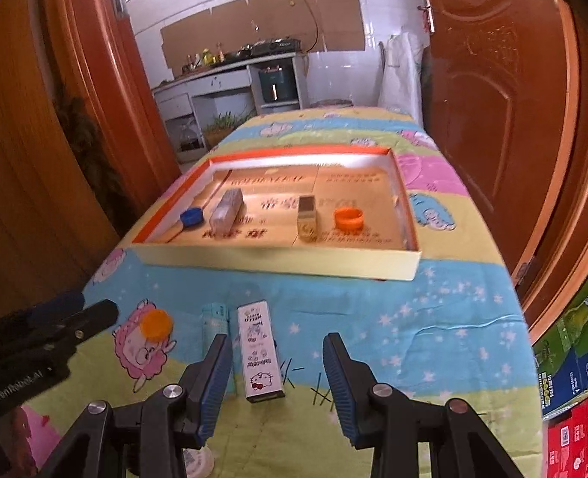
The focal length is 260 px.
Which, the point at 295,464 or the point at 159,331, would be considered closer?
the point at 295,464

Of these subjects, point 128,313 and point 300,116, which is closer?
point 128,313

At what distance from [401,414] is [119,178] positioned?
46.5 cm

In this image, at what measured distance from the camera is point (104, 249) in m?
0.330

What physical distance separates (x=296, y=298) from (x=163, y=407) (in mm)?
161

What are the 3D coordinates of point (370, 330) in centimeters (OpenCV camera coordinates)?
(5.8, 6.7, 18.1)

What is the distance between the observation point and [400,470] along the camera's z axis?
0.038 meters

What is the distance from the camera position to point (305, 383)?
15.7 cm

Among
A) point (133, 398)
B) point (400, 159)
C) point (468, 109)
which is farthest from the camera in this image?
point (468, 109)

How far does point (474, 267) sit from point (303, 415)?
0.204 metres

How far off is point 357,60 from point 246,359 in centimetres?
233.8

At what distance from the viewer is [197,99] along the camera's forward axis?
178.1 cm

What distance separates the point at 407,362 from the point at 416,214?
181 millimetres

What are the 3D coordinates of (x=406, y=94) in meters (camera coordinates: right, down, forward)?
(0.675, -0.888, 1.301)

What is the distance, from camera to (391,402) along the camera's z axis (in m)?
0.064

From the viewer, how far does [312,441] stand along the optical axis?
0.124 meters

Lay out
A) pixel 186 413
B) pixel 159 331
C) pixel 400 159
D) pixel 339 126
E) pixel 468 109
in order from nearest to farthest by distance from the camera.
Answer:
pixel 186 413 → pixel 159 331 → pixel 400 159 → pixel 339 126 → pixel 468 109

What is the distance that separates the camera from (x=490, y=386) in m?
0.125

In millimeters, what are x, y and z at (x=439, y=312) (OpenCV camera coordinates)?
(118, 55, 183)

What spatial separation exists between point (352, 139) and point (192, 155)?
77.93 inches

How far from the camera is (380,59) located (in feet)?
5.685

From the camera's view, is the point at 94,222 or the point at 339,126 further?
the point at 339,126

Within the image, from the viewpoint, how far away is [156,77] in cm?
204.6
